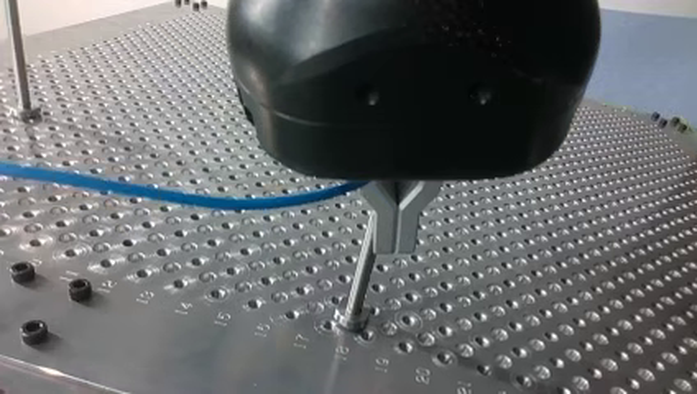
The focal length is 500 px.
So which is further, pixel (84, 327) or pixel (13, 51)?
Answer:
I'd go with pixel (13, 51).
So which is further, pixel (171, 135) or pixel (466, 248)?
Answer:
I'd go with pixel (171, 135).
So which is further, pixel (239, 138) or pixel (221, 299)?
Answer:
I'd go with pixel (239, 138).
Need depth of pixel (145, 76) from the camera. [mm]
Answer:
Approximately 502 mm.
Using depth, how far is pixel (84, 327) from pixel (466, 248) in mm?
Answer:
approx 235 mm
